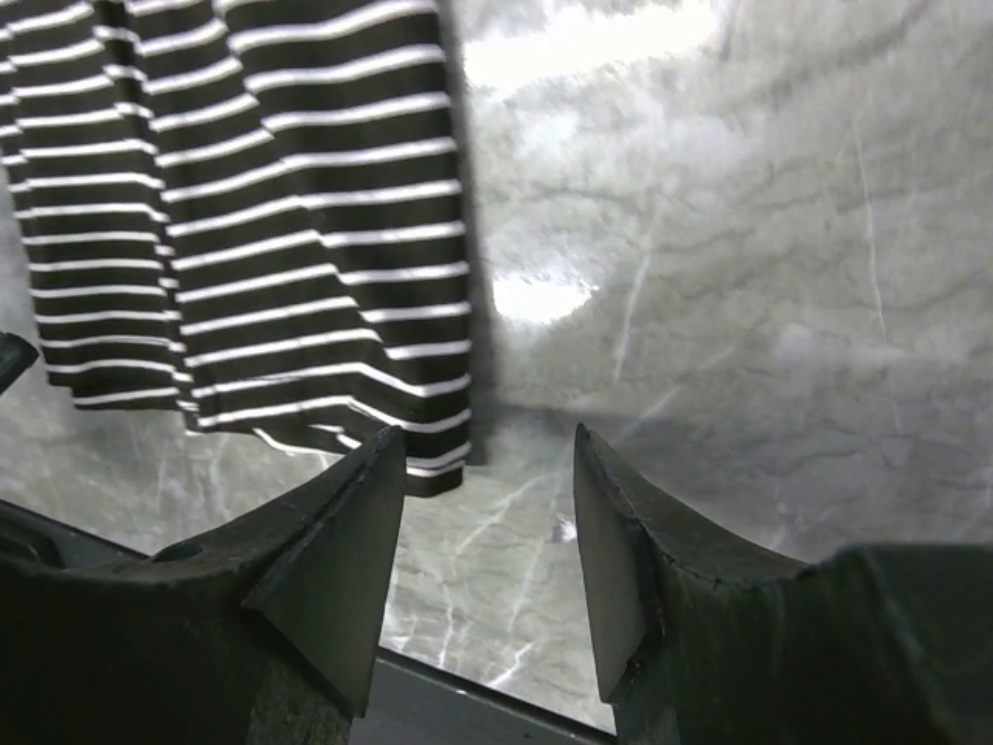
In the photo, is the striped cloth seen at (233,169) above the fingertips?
Yes
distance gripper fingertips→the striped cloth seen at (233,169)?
Approx. 10.6 cm
